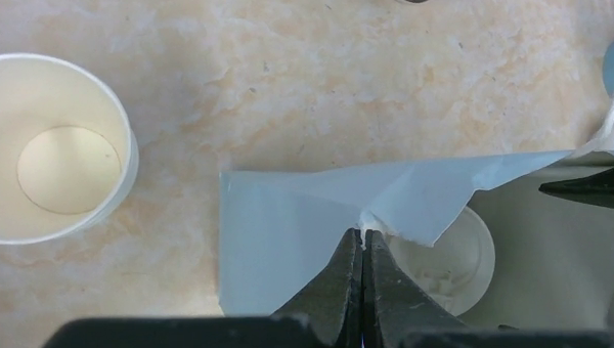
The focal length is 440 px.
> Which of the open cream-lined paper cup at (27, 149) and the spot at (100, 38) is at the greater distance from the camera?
the spot at (100, 38)
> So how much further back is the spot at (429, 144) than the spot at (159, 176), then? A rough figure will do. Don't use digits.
seventy-four millimetres
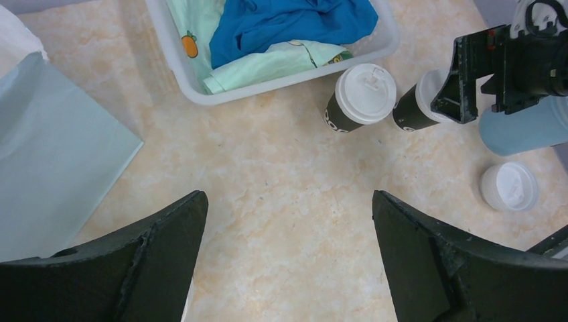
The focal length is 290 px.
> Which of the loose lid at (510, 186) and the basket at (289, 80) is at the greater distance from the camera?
the loose lid
